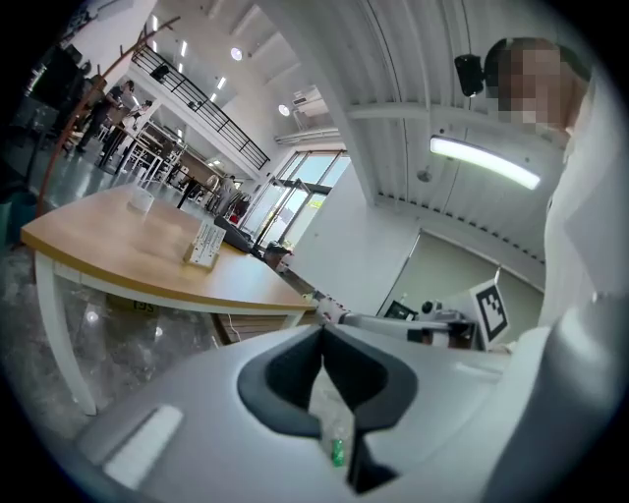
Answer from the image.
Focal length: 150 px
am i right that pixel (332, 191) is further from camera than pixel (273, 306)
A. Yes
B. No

A

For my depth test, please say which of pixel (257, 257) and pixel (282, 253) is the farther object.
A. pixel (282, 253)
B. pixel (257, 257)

A

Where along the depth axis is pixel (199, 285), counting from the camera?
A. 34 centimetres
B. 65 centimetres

A

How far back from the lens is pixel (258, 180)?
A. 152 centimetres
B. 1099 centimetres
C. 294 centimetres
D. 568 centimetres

D

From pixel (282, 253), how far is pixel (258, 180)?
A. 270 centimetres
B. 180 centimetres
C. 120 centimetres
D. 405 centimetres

D

